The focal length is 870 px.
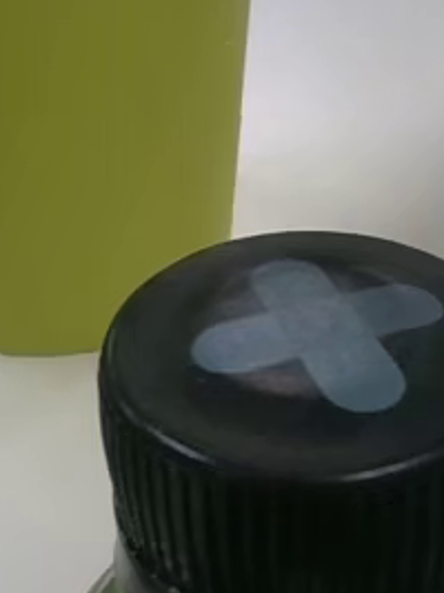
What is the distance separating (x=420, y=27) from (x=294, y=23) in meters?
0.089

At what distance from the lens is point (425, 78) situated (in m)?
0.569

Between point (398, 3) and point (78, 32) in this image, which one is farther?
point (398, 3)

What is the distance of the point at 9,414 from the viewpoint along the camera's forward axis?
0.355 meters

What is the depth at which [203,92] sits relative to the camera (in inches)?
13.06

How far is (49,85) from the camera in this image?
294 millimetres

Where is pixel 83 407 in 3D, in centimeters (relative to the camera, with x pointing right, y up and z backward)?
(-5.5, -4.5, -35.6)

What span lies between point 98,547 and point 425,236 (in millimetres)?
232

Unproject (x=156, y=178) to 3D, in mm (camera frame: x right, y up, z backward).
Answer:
(-24, 43, -339)

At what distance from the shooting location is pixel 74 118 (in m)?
0.305

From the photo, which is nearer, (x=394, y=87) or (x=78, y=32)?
(x=78, y=32)

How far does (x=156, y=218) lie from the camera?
35.2cm

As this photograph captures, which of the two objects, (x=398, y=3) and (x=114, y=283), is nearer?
(x=114, y=283)

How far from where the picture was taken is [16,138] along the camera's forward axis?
306 millimetres

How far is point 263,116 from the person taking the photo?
1.748 feet

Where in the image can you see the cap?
[316, 358]

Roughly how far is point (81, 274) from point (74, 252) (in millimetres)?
12

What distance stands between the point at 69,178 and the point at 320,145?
0.724 feet
